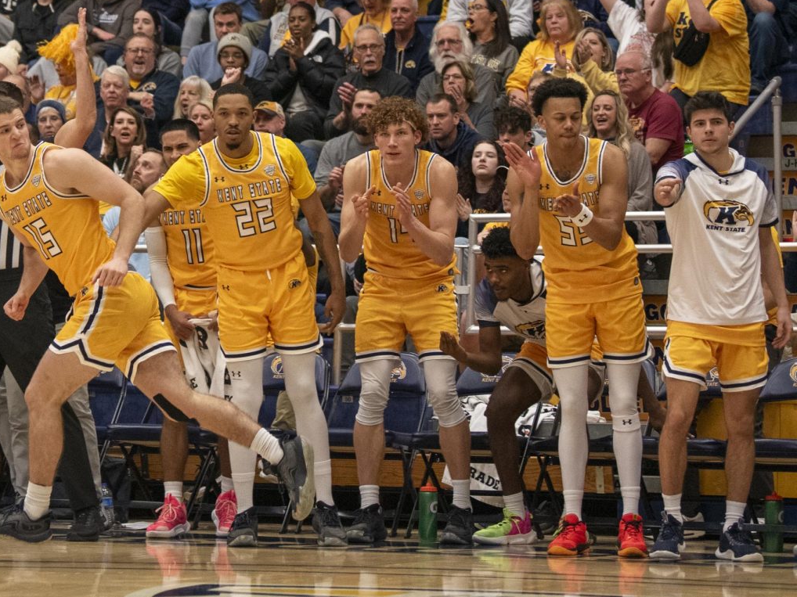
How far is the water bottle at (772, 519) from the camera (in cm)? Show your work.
Opposite edges: (774, 492), (773, 553)
Actual size ≈ 31.7 cm
Size in the image = √((774 - 773)² + (553 - 492)²) = 61 px
Focal length ≈ 2620 px
Depth = focal length × actual size / size in the image = 2620 × 31.7 / 61 = 1361.5 cm
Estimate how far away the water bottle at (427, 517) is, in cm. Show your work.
Opposite edges: (428, 482), (427, 544)
Actual size ≈ 34.4 cm
Size in the image = √((428 - 427)² + (544 - 482)²) = 62 px
Depth = focal length × actual size / size in the image = 2620 × 34.4 / 62 = 1453.7 cm
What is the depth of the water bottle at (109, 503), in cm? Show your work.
Opposite edges: (104, 483), (109, 529)
Actual size ≈ 28.0 cm
Size in the image = √((109 - 104)² + (529 - 483)²) = 46 px
Depth = focal length × actual size / size in the image = 2620 × 28.0 / 46 = 1594.8 cm
